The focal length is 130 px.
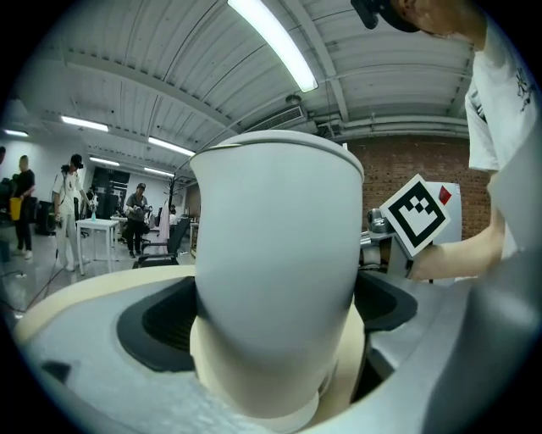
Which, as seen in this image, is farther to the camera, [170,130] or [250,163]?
[170,130]

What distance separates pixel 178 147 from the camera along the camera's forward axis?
2431mm

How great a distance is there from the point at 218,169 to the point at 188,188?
6295mm

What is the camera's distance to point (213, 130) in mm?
2489

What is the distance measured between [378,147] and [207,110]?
3.01 metres

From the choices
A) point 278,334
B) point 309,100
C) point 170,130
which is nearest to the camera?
point 278,334

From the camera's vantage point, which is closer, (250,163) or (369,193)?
(250,163)

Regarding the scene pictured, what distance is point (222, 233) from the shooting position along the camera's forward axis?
9.0 centimetres

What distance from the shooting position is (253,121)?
2.22 meters

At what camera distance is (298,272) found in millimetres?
82

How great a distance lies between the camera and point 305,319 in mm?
82

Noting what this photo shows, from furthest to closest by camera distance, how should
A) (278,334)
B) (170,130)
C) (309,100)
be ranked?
(170,130) → (309,100) → (278,334)

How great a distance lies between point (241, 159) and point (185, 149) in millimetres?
3658

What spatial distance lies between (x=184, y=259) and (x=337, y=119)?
13.598ft

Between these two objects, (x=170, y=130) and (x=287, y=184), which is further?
(x=170, y=130)

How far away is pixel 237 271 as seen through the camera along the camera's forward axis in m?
0.08

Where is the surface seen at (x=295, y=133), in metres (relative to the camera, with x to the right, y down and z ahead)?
(0.016, -0.063, 0.087)

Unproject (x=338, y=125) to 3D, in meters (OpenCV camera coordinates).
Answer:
(1.003, -1.432, 1.647)

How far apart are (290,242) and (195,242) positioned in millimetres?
4055

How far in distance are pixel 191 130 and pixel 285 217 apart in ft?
11.89

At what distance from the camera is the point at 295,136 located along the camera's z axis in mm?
86

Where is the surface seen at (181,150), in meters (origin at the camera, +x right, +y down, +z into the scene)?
(-2.309, -1.628, 2.573)

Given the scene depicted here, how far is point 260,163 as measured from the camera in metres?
0.09
